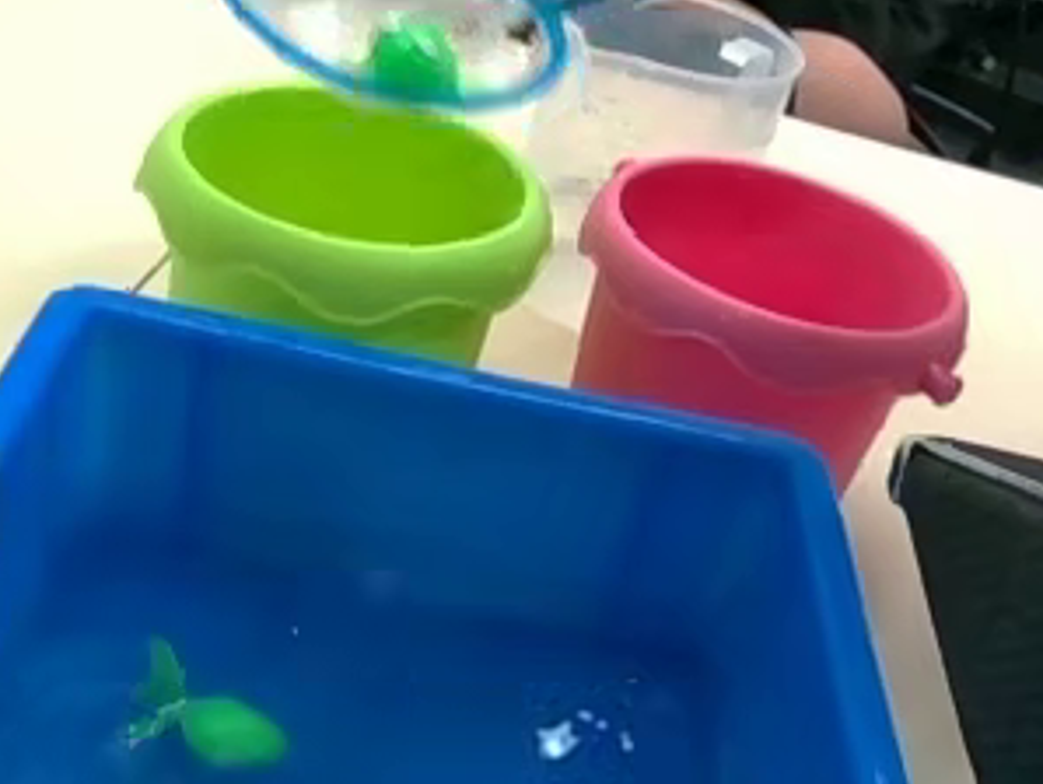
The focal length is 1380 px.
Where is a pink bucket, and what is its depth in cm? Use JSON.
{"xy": [810, 334], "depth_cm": 35.4}
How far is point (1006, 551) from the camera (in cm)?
8.6
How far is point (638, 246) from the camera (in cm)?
37.2
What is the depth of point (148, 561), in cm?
35.1
